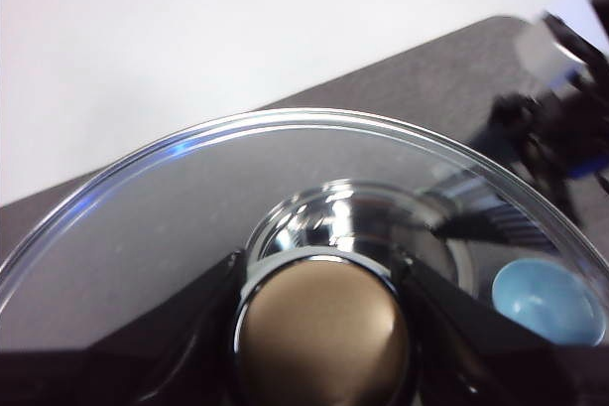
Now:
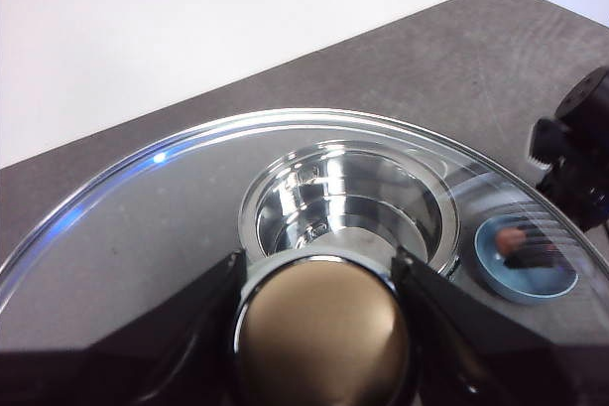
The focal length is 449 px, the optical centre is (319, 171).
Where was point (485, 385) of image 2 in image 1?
on the gripper
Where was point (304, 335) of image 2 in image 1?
moved
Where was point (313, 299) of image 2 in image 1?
moved
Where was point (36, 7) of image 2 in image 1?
[38, 47]
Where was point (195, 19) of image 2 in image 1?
[199, 55]
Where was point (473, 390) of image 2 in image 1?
on the gripper
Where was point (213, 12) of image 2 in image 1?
[217, 48]
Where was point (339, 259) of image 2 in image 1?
moved
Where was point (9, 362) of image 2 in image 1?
on the gripper
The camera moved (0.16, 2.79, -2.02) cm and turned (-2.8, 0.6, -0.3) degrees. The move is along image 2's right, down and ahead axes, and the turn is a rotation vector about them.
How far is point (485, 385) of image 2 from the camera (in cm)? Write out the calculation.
In image 1: it moves with the camera, so can't triangulate
Estimated depth ≈ 7.6 cm
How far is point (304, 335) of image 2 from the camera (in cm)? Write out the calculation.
In image 1: it moved, so can't triangulate
Estimated depth ≈ 9.9 cm
